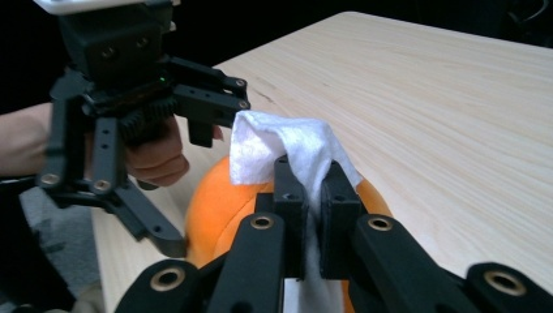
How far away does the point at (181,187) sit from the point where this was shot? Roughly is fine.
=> Estimated at 31 cm.
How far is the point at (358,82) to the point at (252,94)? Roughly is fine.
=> 16 cm
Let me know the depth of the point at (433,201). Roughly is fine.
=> Somewhere near 24 cm.
